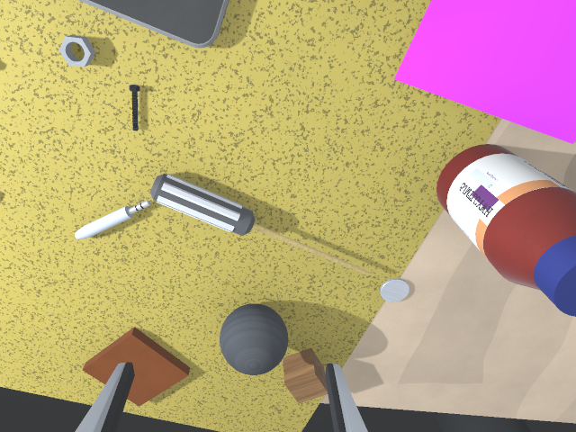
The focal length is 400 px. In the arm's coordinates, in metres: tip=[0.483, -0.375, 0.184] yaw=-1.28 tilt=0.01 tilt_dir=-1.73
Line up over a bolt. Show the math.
Bolt: at (134, 98)
Spot straight below the gripper: (240, 225)
Gap right in the picture ≈ -0.053 m
Gap up in the picture ≈ 0.066 m
Picture right, in the arm's axes = (cos(yaw), sin(yaw)) = (cos(-1.28), sin(-1.28)) = (0.287, -0.958)
Picture up, in the arm's axes = (-sin(yaw), cos(yaw)) = (0.958, 0.287)
Move = gap right × picture right + gap up × picture up = -0.053 × (0.287, -0.958) + 0.066 × (0.958, 0.287) = (0.048, 0.070) m
Goal = tip + move = (0.483, -0.375) + (0.048, 0.070) = (0.531, -0.305) m
Distance to move = √(0.048² + 0.070²) = 0.085 m
Lined up already (within 0.02 m)? 0.085 ≥ 0.02, so no
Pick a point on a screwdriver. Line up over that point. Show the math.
Screwdriver: at (220, 211)
Spot straight below the gripper: (240, 225)
Gap right in the picture ≈ -0.011 m
Gap up in the picture ≈ 0.008 m
Picture right, in the arm's axes = (cos(yaw), sin(yaw)) = (cos(-1.28), sin(-1.28)) = (0.287, -0.958)
Picture up, in the arm's axes = (-sin(yaw), cos(yaw)) = (0.958, 0.287)
Move = gap right × picture right + gap up × picture up = -0.011 × (0.287, -0.958) + 0.008 × (0.958, 0.287) = (0.005, 0.013) m
Goal = tip + move = (0.483, -0.375) + (0.005, 0.013) = (0.488, -0.362) m
Distance to move = √(0.005² + 0.013²) = 0.014 m
Lined up already (within 0.02 m)? 0.014 < 0.02, so yes
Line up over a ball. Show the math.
Ball: at (254, 339)
Spot straight below the gripper: (240, 225)
Gap right in the picture ≈ 0.007 m
Gap up in the picture ≈ -0.066 m
Picture right, in the arm's axes = (cos(yaw), sin(yaw)) = (cos(-1.28), sin(-1.28)) = (0.287, -0.958)
Picture up, in the arm's axes = (-sin(yaw), cos(yaw)) = (0.958, 0.287)
Move = gap right × picture right + gap up × picture up = 0.007 × (0.287, -0.958) + (-0.066) × (0.958, 0.287) = (-0.061, -0.026) m
Goal = tip + move = (0.483, -0.375) + (-0.061, -0.026) = (0.422, -0.401) m
Distance to move = √((-0.061)² + (-0.026)²) = 0.066 m
Lined up already (within 0.02 m)? 0.066 ≥ 0.02, so no
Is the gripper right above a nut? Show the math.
Nut: at (69, 55)
Spot straight below the gripper: (240, 225)
Gap right in the picture ≈ -0.081 m
Gap up in the picture ≈ 0.087 m
Picture right, in the arm's axes = (cos(yaw), sin(yaw)) = (cos(-1.28), sin(-1.28)) = (0.287, -0.958)
Picture up, in the arm's axes = (-sin(yaw), cos(yaw)) = (0.958, 0.287)
Move = gap right × picture right + gap up × picture up = -0.081 × (0.287, -0.958) + 0.087 × (0.958, 0.287) = (0.060, 0.103) m
Goal = tip + move = (0.483, -0.375) + (0.060, 0.103) = (0.543, -0.272) m
Distance to move = √(0.060² + 0.103²) = 0.119 m
Lined up (within 0.02 m)? 0.119 ≥ 0.02, so no
